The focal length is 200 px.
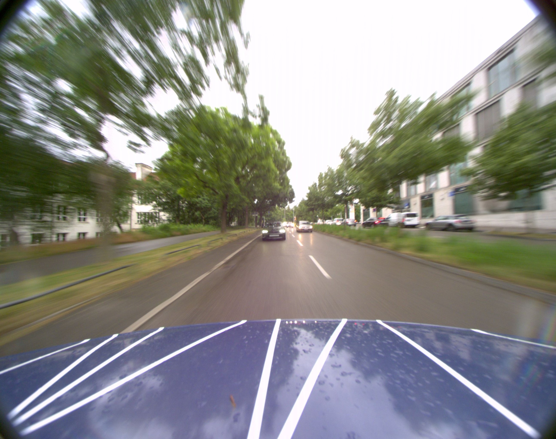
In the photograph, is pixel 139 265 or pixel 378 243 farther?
pixel 378 243

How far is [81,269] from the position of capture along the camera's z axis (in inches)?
259

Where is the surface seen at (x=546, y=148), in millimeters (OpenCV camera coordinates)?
(14798, -4027, 10815)

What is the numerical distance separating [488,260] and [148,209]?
48.8 meters

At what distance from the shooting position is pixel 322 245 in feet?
38.1

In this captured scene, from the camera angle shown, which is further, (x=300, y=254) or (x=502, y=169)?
(x=502, y=169)

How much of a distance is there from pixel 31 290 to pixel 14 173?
6801mm

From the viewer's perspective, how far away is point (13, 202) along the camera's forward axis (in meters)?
7.81

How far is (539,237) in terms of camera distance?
1100 cm

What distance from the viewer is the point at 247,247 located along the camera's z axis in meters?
12.1

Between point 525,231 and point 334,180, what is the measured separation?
14115mm

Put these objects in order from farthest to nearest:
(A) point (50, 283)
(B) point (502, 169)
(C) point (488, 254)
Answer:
1. (B) point (502, 169)
2. (C) point (488, 254)
3. (A) point (50, 283)

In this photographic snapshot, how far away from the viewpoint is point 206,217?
30.4 m

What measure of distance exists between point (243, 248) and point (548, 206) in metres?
24.2

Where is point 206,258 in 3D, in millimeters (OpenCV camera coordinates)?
(-3191, 1599, 8535)

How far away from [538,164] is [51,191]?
84.3 feet

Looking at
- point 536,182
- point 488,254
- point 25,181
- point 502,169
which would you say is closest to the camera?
point 488,254

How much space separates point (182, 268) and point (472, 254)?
29.1ft

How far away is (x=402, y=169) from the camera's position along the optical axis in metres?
8.56

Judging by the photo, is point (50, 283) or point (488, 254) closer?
point (50, 283)

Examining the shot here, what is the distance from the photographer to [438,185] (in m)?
27.1

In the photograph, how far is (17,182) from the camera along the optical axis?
771 cm

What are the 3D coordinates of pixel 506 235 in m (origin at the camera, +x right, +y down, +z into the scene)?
(14.29, 0.86, 12.30)
